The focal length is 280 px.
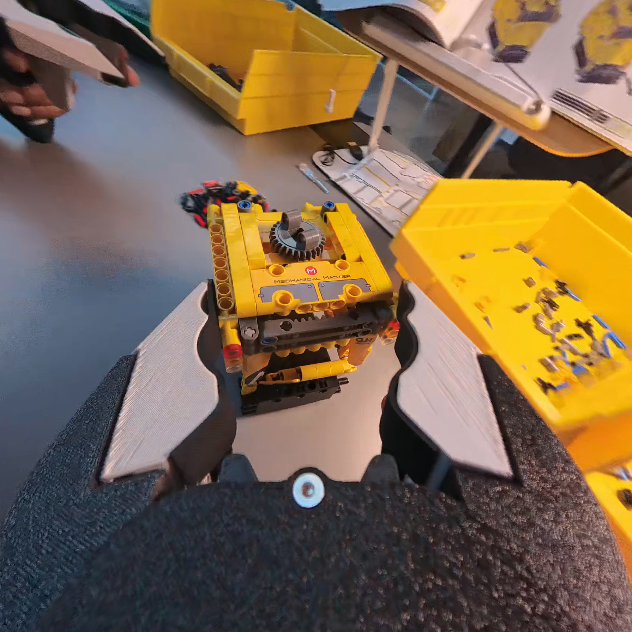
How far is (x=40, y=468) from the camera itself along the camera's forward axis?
0.059m

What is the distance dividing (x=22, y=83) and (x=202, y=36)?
359 mm

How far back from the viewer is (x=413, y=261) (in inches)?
11.01

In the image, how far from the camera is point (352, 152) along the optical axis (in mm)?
448

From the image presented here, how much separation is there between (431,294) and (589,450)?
15.1 cm

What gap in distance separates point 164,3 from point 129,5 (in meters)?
0.080

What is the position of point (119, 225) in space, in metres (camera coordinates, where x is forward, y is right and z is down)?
(0.255, -0.179, -0.083)

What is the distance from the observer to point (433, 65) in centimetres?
27.4

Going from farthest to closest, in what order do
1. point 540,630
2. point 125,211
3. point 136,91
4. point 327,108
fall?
point 136,91
point 327,108
point 125,211
point 540,630

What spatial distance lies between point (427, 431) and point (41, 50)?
0.314 metres

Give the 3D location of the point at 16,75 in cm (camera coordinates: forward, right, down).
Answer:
(19.9, -21.9, -17.6)

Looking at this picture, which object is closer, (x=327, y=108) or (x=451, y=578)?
(x=451, y=578)

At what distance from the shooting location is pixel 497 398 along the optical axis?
0.247 ft

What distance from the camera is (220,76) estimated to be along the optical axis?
40.4 cm

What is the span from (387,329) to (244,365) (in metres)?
0.074

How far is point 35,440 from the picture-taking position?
159 mm

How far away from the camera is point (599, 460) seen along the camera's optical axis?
0.597 ft

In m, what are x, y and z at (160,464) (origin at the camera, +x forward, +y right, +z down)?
(0.060, -0.032, 0.031)

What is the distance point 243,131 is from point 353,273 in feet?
1.221

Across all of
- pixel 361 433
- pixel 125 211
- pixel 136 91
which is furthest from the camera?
pixel 136 91

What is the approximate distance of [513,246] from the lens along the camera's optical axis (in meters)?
0.427

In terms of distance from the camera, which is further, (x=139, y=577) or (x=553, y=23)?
(x=553, y=23)

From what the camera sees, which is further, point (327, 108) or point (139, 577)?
point (327, 108)
